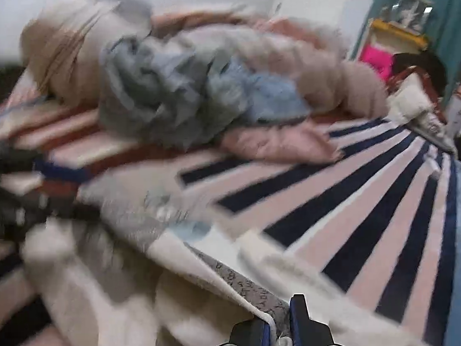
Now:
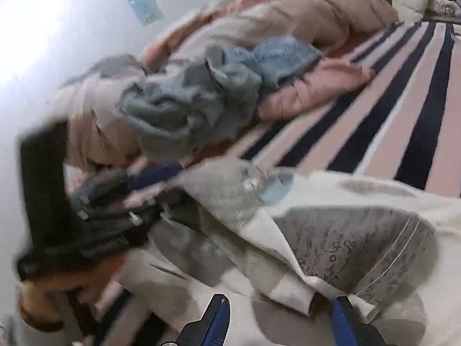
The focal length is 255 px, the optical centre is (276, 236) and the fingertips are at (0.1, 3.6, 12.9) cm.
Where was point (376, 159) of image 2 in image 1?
[311, 244]
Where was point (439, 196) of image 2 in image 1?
[356, 305]
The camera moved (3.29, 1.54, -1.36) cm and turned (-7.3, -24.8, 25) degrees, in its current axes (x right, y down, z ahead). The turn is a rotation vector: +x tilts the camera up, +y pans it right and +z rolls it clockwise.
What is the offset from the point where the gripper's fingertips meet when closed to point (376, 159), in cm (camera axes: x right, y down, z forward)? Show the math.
Same point in image 1: (311, 244)
Lens distortion: too large to triangulate
Depth: about 24.0 cm
Right of the camera: about 10.3 cm
Down from the camera: about -7.9 cm
Offset = (right, down, depth) - fingertips = (10.3, -7.9, 24.0) - (0.1, 3.6, 12.9) = (10.2, -11.5, 11.1) cm
If I closed now, would that point be between the fingertips? no
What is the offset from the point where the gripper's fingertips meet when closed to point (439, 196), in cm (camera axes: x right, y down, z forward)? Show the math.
Same point in image 1: (356, 305)
Lens distortion: too large to triangulate
Depth: about 17.6 cm
Right of the camera: about 13.4 cm
Down from the camera: about -3.3 cm
Offset = (right, down, depth) - fingertips = (13.4, -3.3, 17.6) - (0.1, 3.6, 12.9) = (13.3, -6.9, 4.7) cm
If I closed now, would that point be between the fingertips? no
